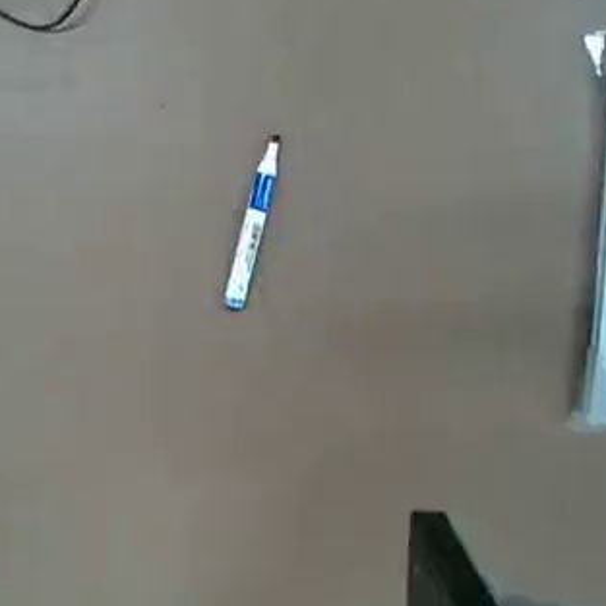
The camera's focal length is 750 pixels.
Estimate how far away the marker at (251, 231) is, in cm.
57.1
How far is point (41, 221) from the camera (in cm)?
58.1
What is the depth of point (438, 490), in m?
0.605
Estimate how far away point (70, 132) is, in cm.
56.8
